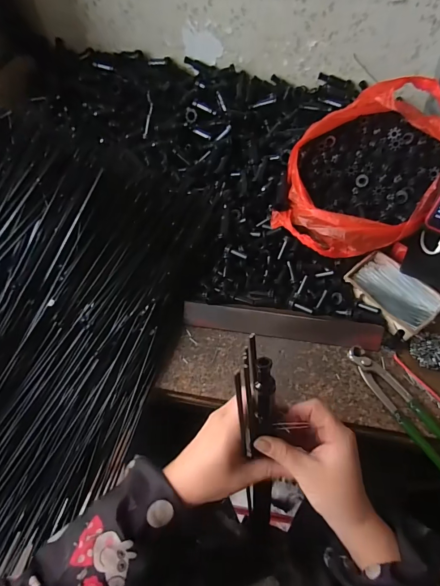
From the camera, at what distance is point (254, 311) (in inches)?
19.18

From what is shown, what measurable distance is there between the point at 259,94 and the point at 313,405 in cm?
64.8

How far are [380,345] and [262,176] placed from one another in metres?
0.328

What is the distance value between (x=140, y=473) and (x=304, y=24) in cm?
78.8

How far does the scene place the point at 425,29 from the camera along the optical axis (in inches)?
23.41

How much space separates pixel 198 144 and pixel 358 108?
30.0cm

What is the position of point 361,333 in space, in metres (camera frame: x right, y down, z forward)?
(0.203, 0.060, 0.463)

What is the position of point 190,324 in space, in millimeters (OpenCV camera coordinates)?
(-43, 49, 498)

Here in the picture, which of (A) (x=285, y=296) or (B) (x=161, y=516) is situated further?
(A) (x=285, y=296)

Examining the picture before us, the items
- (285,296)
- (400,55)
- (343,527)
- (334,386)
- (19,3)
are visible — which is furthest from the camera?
(19,3)

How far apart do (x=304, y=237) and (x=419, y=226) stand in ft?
0.523

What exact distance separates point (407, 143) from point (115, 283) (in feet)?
1.579

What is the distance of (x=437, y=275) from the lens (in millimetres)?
471

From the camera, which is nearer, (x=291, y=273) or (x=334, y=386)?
(x=334, y=386)

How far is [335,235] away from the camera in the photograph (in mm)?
476

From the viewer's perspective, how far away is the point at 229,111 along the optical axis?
0.669 meters

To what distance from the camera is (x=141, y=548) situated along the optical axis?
26.7cm

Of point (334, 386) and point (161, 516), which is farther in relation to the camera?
point (334, 386)

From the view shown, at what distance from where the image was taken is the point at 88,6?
0.687 m

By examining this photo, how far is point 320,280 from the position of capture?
0.496m

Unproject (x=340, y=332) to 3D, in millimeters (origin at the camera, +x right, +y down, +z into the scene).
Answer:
(176, 58, 470)

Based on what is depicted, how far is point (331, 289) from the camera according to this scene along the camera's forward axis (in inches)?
19.38

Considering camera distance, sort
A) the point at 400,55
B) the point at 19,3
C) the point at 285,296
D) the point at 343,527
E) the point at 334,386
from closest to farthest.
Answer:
the point at 343,527 → the point at 334,386 → the point at 285,296 → the point at 400,55 → the point at 19,3
